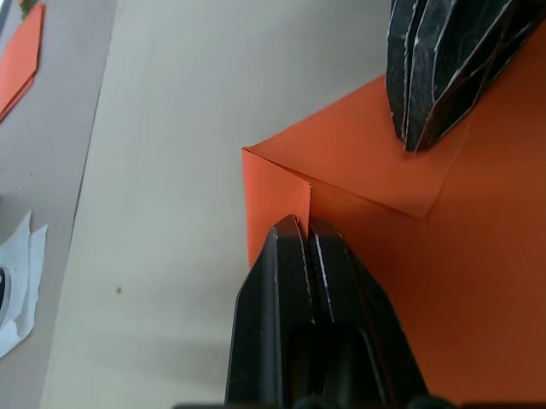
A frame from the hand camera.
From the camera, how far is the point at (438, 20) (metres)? 0.07 metres from the camera.
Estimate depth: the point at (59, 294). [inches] I'd estimate 7 inches.
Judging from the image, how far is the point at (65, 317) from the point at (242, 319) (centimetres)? My estimate is 15 centimetres.
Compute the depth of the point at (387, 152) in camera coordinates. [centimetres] Looks like 10 centimetres.
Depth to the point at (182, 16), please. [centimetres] 17 centimetres from the camera.
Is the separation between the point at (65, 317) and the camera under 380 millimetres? yes
